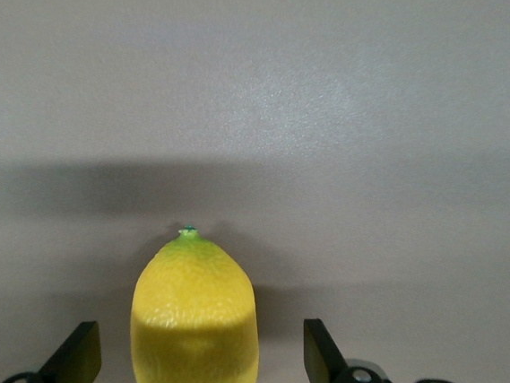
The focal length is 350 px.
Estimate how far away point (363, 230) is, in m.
0.188
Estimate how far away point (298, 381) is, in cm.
20.1
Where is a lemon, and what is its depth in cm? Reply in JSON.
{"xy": [194, 322], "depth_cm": 13.7}
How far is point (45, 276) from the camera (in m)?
0.191
